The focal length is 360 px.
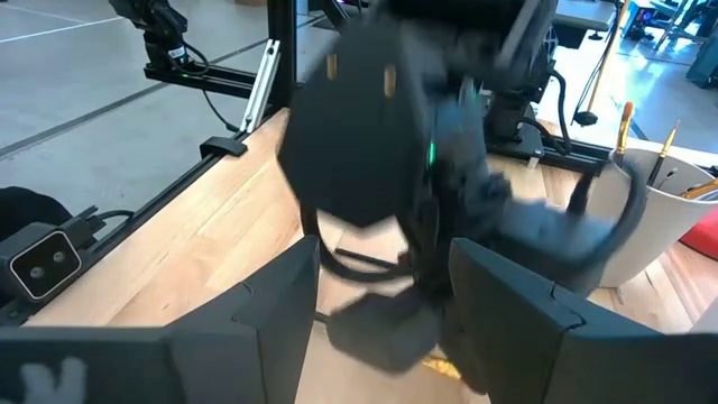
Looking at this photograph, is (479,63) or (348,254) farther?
(348,254)

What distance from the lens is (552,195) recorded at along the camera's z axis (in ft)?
1.596

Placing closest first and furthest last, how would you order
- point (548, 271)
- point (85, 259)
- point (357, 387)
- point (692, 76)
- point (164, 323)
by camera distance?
point (548, 271)
point (357, 387)
point (164, 323)
point (85, 259)
point (692, 76)

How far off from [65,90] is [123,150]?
965 mm

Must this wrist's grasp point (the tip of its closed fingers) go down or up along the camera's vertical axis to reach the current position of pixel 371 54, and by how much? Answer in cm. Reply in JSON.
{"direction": "up", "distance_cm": 7.0}

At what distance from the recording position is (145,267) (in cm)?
33.0

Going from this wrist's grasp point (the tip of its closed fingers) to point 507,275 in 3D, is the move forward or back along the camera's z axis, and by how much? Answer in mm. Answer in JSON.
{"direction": "back", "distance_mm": 31}

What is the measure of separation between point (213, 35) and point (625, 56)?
5.068m

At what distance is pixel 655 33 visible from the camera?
4.583 metres

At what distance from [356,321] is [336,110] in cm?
10.2

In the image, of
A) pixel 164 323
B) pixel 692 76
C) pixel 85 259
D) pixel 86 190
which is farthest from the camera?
pixel 692 76

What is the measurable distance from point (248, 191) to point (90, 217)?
15.8 centimetres

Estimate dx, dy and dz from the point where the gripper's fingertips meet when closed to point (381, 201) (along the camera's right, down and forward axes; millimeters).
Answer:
(-1, -20, 23)

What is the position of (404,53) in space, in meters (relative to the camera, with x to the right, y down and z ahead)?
(0.016, -0.050, 0.120)

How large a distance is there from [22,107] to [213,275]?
266.2cm

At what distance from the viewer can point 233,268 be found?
1.112ft

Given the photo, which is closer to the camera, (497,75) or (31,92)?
(497,75)

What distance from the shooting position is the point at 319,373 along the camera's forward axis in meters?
0.269

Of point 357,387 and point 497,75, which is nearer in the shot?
point 497,75

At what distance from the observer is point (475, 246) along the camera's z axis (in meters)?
0.096

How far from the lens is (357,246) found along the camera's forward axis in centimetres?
37.8

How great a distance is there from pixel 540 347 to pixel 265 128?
0.545 meters

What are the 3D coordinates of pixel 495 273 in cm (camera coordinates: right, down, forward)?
(3.1, 1.5, 8.0)

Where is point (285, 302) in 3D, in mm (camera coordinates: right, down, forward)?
(-14, 20, 73)

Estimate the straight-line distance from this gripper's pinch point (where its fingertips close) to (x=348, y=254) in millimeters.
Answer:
261

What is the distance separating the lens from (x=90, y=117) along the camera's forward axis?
212.6cm

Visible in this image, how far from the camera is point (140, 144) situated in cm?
194.8
